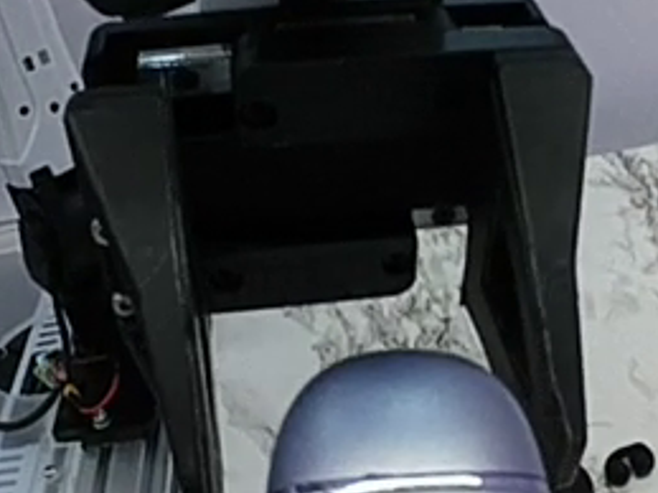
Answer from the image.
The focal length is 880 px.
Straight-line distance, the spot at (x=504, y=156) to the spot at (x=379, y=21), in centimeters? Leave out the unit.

4.1

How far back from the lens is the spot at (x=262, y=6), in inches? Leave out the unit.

7.4

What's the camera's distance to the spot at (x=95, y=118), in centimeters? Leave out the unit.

15.7

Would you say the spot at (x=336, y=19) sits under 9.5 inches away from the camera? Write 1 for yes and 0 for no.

1

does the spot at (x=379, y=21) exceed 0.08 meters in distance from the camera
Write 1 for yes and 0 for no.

1

